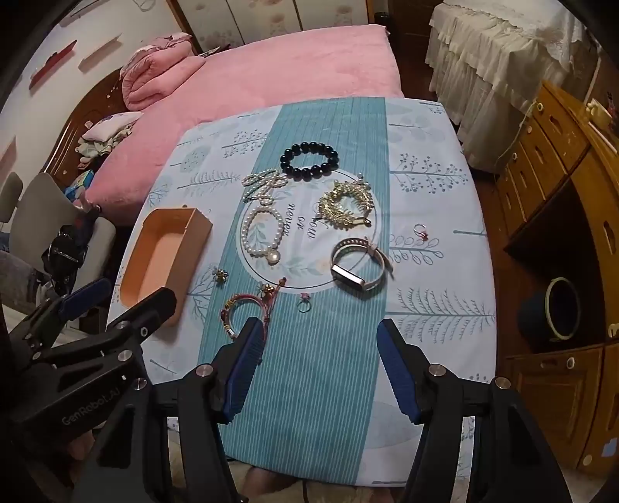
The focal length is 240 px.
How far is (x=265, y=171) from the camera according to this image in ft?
1.213

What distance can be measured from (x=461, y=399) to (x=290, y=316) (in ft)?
0.766

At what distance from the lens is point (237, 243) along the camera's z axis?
0.332 m

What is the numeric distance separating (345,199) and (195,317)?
274 millimetres

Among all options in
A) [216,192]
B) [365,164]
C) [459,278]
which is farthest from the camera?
[216,192]

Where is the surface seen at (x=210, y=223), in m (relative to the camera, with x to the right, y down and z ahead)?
(-0.176, -0.068, 0.349)

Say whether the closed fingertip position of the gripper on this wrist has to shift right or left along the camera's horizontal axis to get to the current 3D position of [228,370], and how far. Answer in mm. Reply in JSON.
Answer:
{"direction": "left", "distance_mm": 35}

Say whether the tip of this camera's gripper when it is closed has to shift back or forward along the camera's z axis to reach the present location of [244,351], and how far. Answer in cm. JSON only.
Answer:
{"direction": "back", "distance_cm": 3.8}

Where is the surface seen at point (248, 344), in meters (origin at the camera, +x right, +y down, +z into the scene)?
(-0.031, 0.034, 0.096)

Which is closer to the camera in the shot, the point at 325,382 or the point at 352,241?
the point at 325,382

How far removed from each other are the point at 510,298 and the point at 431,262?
0.886 meters

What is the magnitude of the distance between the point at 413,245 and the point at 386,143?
197 mm

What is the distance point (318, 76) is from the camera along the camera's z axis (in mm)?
723

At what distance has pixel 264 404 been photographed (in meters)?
0.244

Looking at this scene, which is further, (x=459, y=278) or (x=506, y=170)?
(x=506, y=170)

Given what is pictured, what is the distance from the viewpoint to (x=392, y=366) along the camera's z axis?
3.68 inches

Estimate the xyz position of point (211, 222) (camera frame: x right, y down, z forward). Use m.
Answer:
(-0.175, -0.071, 0.350)

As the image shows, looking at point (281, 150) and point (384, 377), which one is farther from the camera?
point (281, 150)

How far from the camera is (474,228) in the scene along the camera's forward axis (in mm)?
275

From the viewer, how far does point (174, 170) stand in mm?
451

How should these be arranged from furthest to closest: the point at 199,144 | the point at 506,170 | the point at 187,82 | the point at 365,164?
the point at 187,82 → the point at 506,170 → the point at 199,144 → the point at 365,164

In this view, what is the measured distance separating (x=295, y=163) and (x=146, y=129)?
130.5 centimetres

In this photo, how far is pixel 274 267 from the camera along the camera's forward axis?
0.306m

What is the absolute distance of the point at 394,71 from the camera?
0.695m

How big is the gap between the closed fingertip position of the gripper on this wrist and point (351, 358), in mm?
141

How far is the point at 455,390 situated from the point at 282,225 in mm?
293

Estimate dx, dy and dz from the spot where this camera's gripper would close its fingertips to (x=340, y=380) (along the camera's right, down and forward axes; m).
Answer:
(0.022, 0.091, 0.112)
